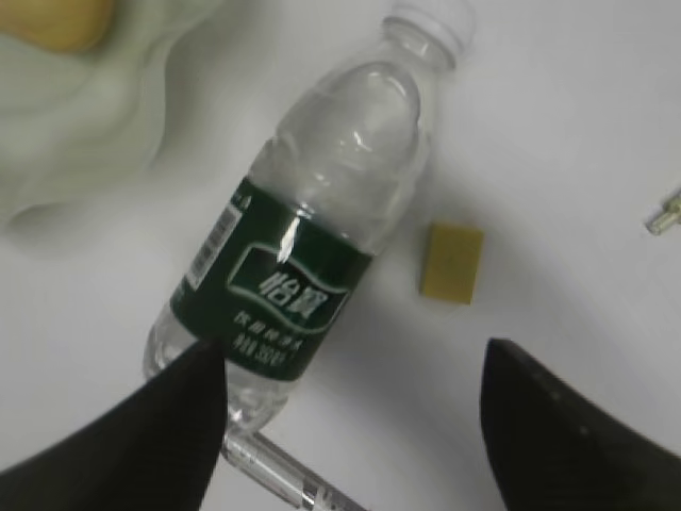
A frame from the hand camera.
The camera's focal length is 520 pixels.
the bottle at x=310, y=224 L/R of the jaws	left
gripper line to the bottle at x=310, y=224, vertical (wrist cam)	up: 0.013 metres
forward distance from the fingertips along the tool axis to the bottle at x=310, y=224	0.066 metres
